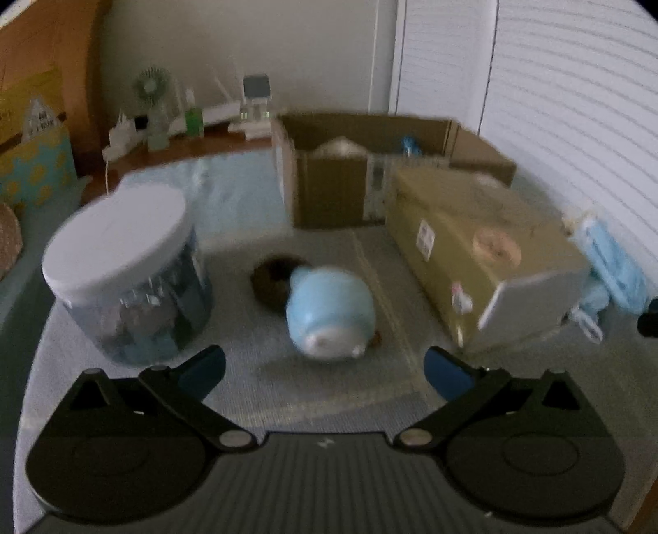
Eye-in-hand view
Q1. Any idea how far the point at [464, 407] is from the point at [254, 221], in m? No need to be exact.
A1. 0.23 metres.

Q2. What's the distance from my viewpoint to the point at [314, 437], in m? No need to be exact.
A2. 0.06 metres.

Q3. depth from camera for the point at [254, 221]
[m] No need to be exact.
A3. 0.26 metres.

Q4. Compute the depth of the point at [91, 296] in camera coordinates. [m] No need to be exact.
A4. 0.11 metres.

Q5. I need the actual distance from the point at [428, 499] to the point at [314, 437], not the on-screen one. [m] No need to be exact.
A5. 0.03 metres.

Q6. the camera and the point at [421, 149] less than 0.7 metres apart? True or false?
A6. True.

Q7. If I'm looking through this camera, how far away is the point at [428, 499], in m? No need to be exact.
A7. 0.04 metres.

